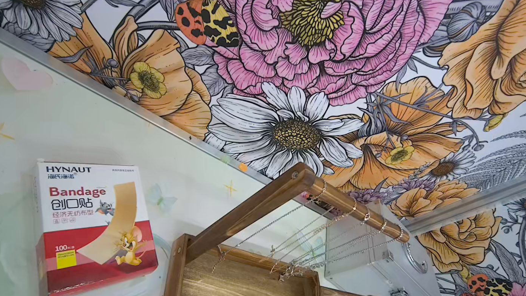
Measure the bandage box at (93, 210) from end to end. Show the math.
True size ≈ 13.3 cm
Edge pixels: (90, 164), (99, 287)
Apparent size = √((99 - 90)² + (287 - 164)²) = 123 px
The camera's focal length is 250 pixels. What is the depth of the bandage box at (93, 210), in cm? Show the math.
Depth = focal length × true size / apparent size = 250 × 13.3 / 123 = 27.0 cm
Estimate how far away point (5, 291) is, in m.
0.243
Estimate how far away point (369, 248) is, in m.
0.555
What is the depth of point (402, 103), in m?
0.483
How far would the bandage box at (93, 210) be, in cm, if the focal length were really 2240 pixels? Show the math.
Depth = focal length × true size / apparent size = 2240 × 13.3 / 123 = 242.2 cm
